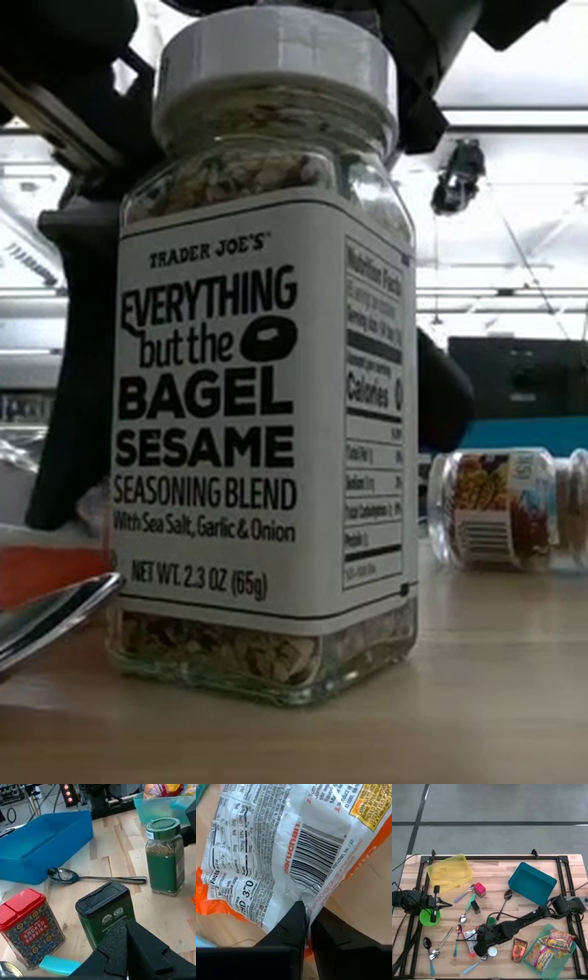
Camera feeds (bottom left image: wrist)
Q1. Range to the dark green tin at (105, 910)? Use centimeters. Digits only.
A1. 22.9

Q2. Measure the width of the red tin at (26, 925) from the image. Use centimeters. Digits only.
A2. 6.2

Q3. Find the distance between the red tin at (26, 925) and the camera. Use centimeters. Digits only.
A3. 25.8

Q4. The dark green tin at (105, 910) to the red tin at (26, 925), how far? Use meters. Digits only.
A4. 0.099

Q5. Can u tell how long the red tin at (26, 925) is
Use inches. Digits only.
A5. 3.5

